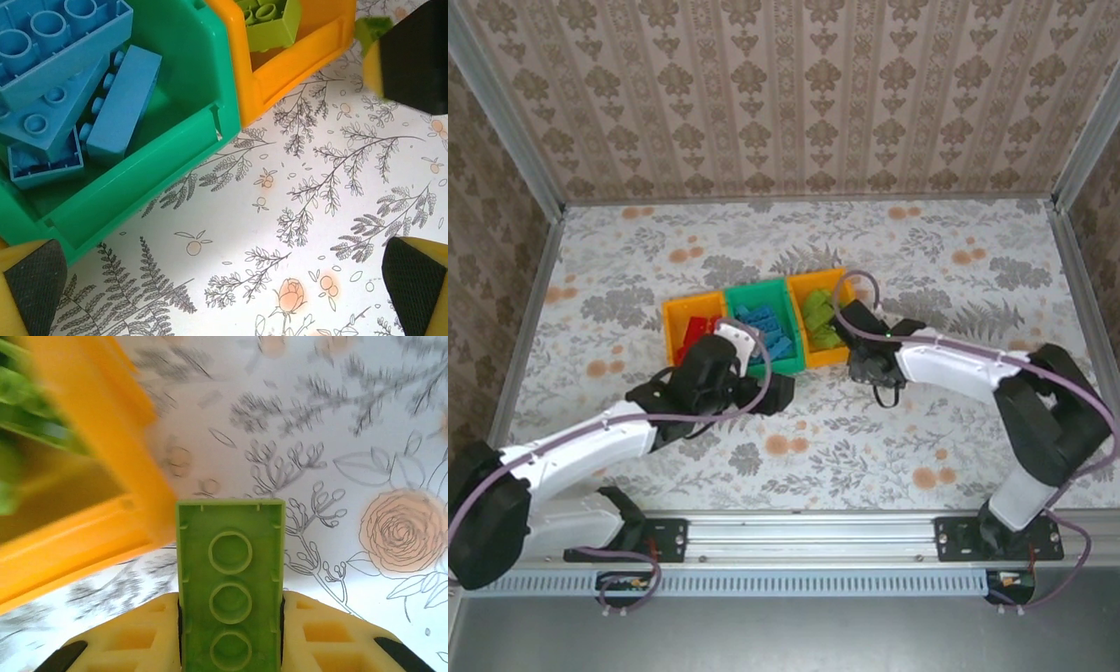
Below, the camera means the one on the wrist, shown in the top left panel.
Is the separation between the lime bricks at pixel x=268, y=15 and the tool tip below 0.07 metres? no
